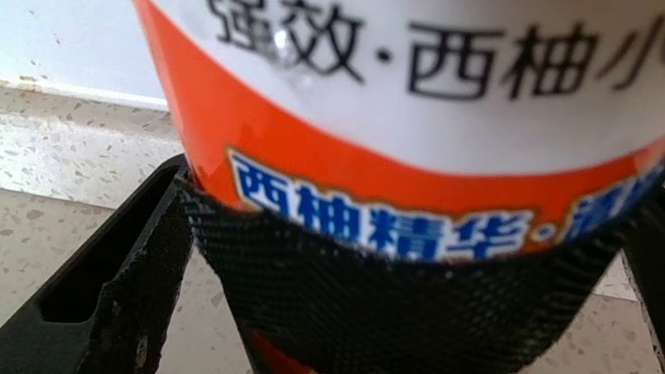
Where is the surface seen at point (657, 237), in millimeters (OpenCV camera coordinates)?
(57, 9, 92)

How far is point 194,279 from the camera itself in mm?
198

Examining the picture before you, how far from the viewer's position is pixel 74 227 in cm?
21.5

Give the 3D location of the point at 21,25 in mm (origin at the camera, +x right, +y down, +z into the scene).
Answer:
(-103, -54, 185)

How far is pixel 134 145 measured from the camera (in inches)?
7.45

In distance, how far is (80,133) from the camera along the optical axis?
0.19 m

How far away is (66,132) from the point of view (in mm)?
193

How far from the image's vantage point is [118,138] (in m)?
0.19

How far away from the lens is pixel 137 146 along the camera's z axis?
19.0 centimetres

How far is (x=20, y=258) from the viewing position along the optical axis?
20.5 centimetres

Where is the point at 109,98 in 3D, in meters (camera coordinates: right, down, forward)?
(-0.079, -0.032, 0.197)

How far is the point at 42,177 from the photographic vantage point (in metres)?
0.21
